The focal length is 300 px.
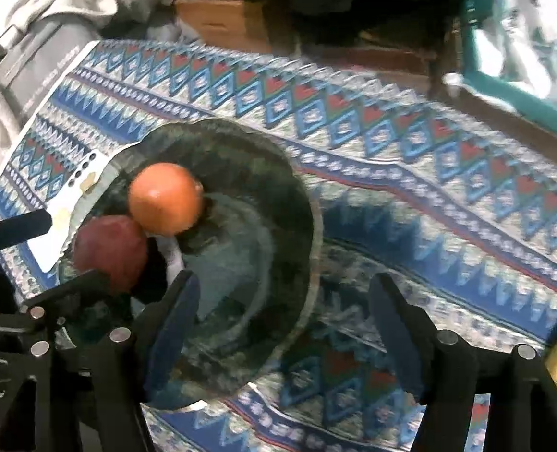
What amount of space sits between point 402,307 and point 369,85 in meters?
0.245

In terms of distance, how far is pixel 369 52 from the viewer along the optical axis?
0.571 metres

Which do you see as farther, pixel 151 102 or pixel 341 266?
pixel 151 102

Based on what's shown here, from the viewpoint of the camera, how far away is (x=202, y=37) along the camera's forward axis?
757 millimetres

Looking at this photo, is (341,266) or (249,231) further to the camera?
(249,231)

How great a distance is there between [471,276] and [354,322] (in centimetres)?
10.7

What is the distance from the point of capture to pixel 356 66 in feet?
1.878

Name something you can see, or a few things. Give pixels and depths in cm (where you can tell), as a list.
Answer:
- apple (111, 252): 21.3 cm
- bowl (296, 228)
- cardboard box (219, 19): 66.9 cm

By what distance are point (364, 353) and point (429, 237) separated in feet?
0.327

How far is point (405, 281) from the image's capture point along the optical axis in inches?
7.88

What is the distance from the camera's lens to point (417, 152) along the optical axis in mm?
216

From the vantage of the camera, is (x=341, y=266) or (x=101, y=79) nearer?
(x=341, y=266)

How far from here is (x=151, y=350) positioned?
7.2cm

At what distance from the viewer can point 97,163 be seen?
312 mm

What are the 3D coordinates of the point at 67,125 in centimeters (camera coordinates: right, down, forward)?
(-32.3, -14.5, 34.8)

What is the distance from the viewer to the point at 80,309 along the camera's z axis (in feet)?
0.379

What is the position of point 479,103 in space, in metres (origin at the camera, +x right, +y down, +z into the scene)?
(0.281, -0.164, 0.317)

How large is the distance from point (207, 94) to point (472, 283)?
32.6 cm
